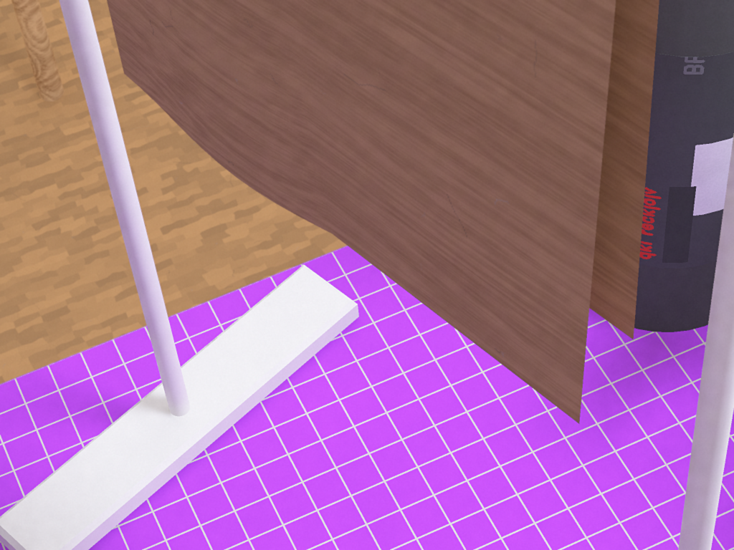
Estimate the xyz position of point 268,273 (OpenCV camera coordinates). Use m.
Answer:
(-0.102, -0.002, 1.902)

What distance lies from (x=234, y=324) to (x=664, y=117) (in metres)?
0.192

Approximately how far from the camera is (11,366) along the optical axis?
6.068ft

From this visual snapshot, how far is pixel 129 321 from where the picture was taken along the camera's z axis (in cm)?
187.5

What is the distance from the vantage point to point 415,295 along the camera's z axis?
18.01 inches

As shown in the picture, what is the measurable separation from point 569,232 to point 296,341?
327 millimetres

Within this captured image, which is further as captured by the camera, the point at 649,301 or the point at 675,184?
the point at 649,301

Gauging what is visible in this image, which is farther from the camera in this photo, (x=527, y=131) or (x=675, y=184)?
(x=675, y=184)

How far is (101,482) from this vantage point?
0.670 meters

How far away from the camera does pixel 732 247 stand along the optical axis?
14.07 inches

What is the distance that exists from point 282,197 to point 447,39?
11.0 cm

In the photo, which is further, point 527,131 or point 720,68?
point 720,68

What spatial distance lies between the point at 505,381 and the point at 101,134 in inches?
8.22

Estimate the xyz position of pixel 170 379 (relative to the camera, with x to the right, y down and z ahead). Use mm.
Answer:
(-72, 38, 667)

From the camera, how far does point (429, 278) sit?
445 millimetres

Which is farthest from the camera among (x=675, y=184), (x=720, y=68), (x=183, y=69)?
(x=675, y=184)

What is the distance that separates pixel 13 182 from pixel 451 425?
4.556ft

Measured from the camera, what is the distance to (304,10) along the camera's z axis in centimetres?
41.2

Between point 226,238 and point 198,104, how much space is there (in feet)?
4.784

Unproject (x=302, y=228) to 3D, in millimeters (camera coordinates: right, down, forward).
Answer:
(-68, -50, 1937)

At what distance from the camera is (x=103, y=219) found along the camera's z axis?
196.2cm

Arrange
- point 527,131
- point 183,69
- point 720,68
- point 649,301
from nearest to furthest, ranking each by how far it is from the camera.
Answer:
point 527,131
point 183,69
point 720,68
point 649,301

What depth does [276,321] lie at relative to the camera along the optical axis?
710mm
